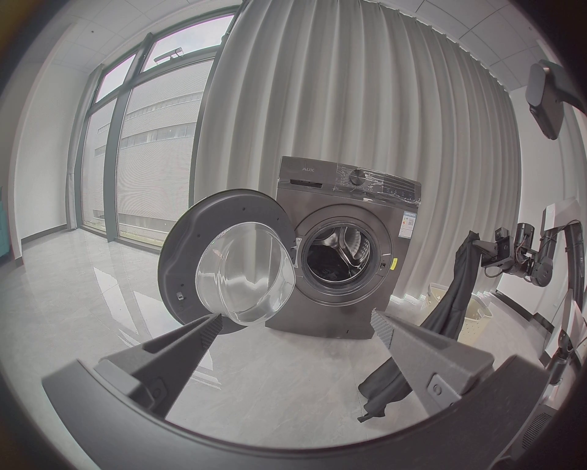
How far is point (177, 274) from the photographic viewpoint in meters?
0.293

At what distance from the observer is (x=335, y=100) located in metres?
0.829

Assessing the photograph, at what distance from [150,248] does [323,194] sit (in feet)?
6.174

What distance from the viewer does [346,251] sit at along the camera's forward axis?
91.0 cm

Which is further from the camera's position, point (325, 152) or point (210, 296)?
point (325, 152)

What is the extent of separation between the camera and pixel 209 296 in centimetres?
34.6

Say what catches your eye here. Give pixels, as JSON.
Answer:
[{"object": "window", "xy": [140, 140]}, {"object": "garment", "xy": [441, 311]}]

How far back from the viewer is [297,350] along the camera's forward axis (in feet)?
2.145

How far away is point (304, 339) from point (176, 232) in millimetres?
759

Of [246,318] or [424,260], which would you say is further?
[424,260]

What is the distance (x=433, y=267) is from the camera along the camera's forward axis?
1.032 meters

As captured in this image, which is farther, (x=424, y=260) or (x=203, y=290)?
(x=424, y=260)

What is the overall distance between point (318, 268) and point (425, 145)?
118.3cm

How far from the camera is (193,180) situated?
1051 millimetres

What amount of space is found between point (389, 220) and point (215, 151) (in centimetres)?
108.2

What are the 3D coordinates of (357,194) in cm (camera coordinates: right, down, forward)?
(24.0, -14.8, 55.5)

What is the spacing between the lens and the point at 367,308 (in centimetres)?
67.0

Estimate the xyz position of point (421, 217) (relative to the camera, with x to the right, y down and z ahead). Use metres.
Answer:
(0.946, -0.128, 0.970)
